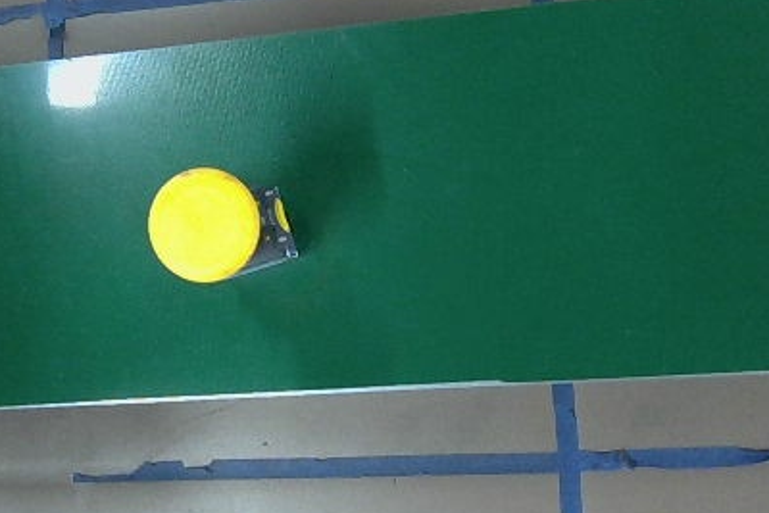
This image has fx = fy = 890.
| width of the yellow button in scene | 4 centimeters |
